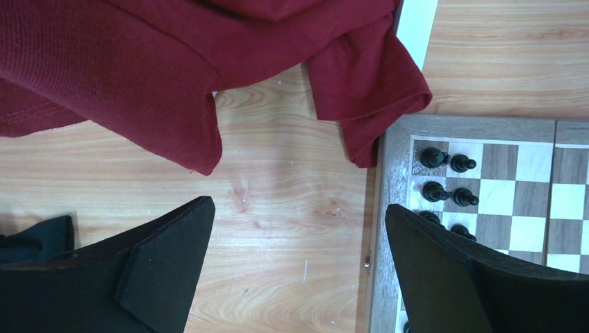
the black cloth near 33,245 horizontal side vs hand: left
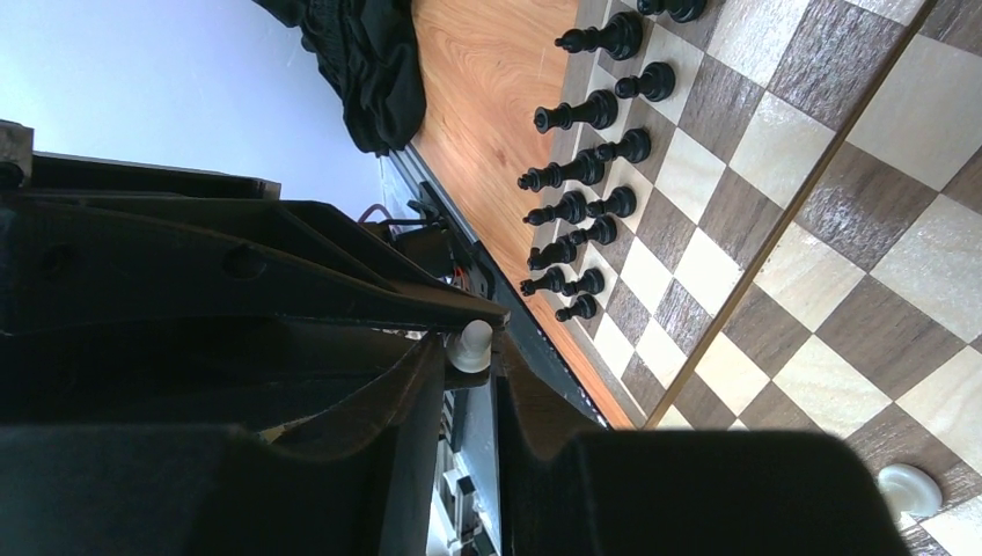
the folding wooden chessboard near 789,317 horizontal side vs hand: right
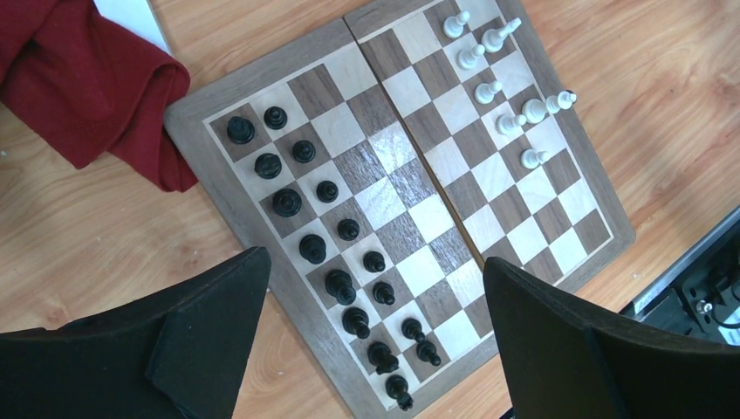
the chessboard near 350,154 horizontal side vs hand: left
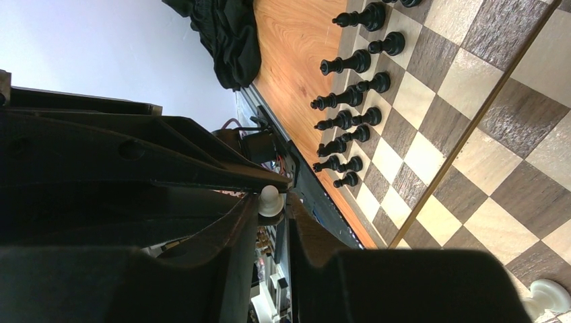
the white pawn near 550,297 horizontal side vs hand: right
